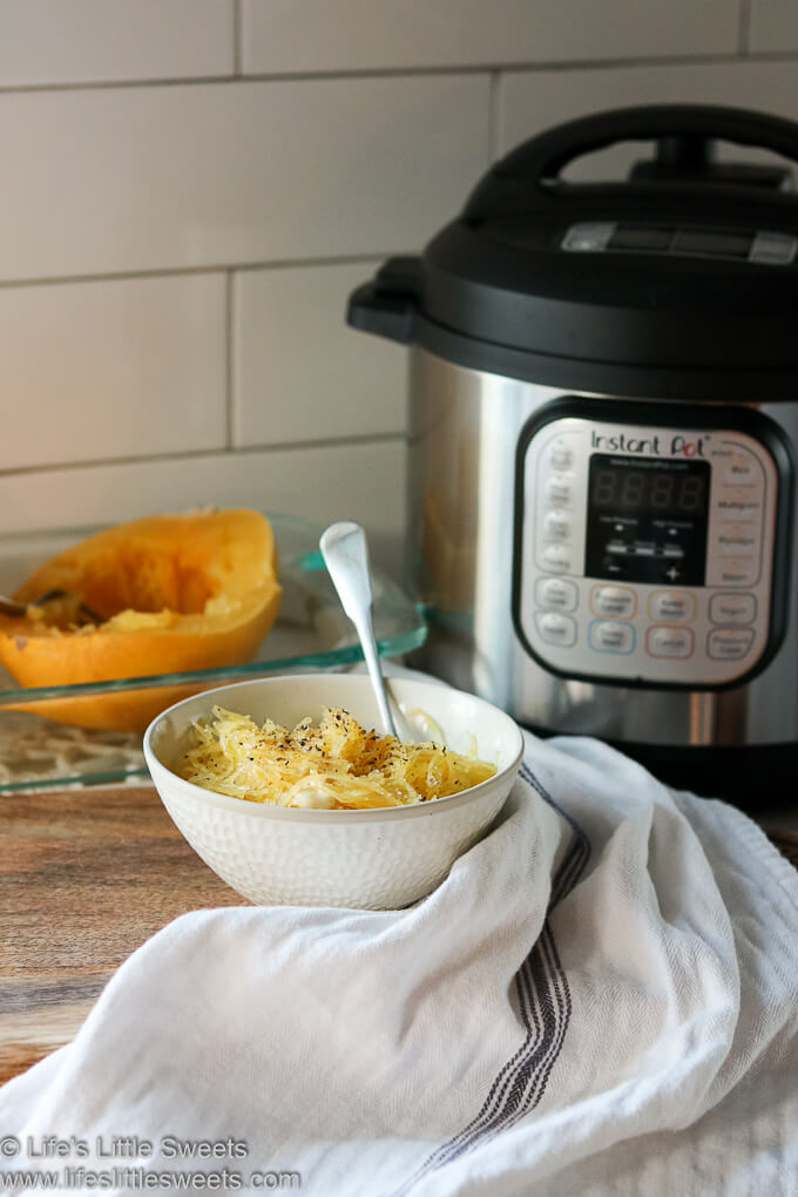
**Let me know the depth of the spot at (x=587, y=447). Give it in mm. Roughly is fine. Reply in plain English.**
The z-distance from the camera to the spot at (x=587, y=447) is 1013 mm.

**Please identify which of the spot at (x=768, y=722) and the white ceramic bowl at (x=333, y=838) is nearest the camera. Reply in plain English.**
Of the spot at (x=768, y=722) and the white ceramic bowl at (x=333, y=838), nearest the camera position is the white ceramic bowl at (x=333, y=838).

**Under 500 mm from the camera, the spot at (x=651, y=303)? Yes or no?**
no

**what is distance of the control panel at (x=646, y=548) to the camera
Give it in mm. Roughly is fine. Reply in plain English.**
The camera sees the control panel at (x=646, y=548) at a depth of 1015 mm.

**Depth to the spot at (x=81, y=614), please. Give it in mm. Roughly is fine. Reply in plain English.**
From the viewpoint of this photo, the spot at (x=81, y=614) is 1101 mm away.

**How far does the camera sit from the metal spoon at (x=357, y=600)? Give it in mm. Roughly is fine. Reply in plain English.**
Measured from the camera, the metal spoon at (x=357, y=600) is 970 mm away.

